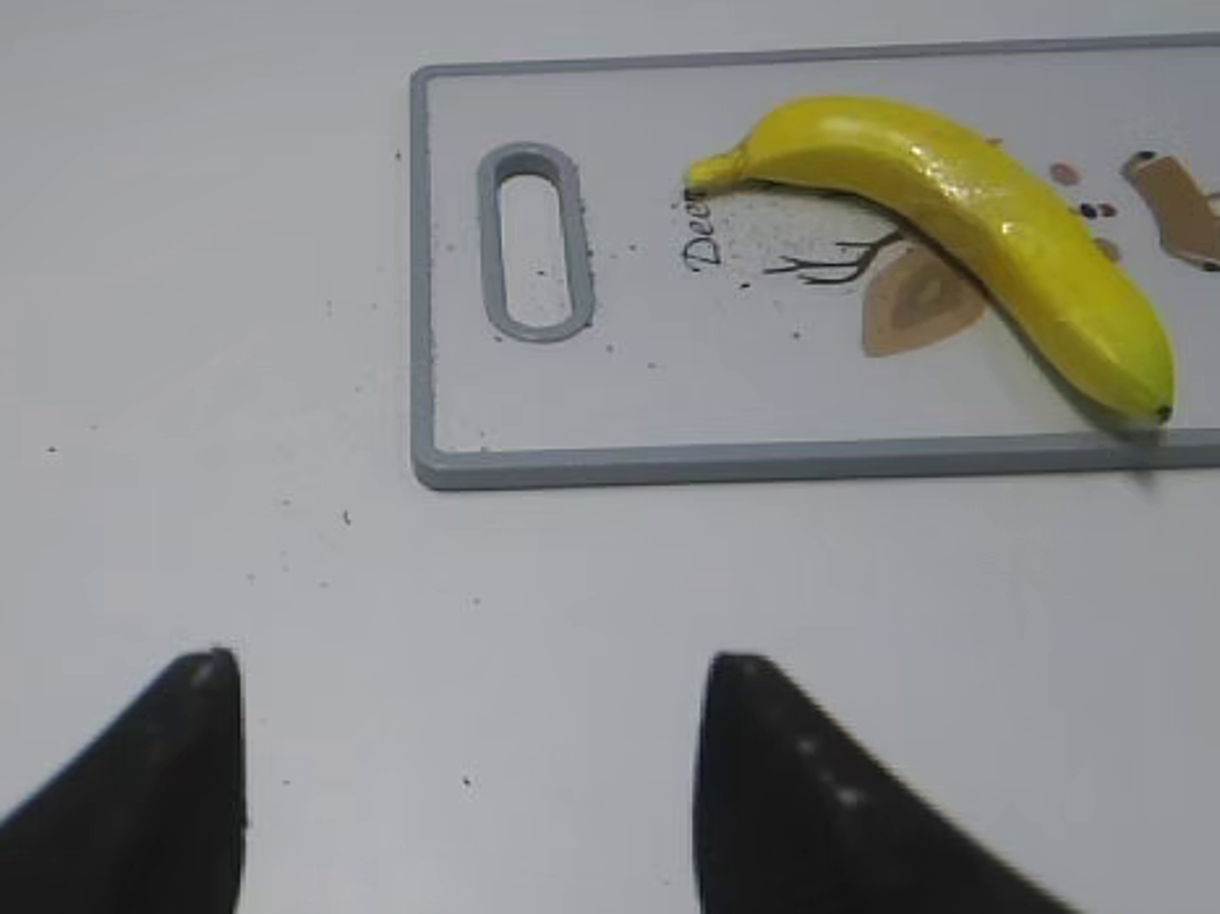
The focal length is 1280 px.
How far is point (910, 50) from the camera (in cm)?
55.9
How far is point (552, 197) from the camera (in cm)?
50.5
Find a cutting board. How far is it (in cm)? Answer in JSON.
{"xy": [615, 330], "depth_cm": 45.5}
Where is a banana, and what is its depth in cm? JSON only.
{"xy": [905, 157], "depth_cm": 46.3}
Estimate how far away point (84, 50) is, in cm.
57.7
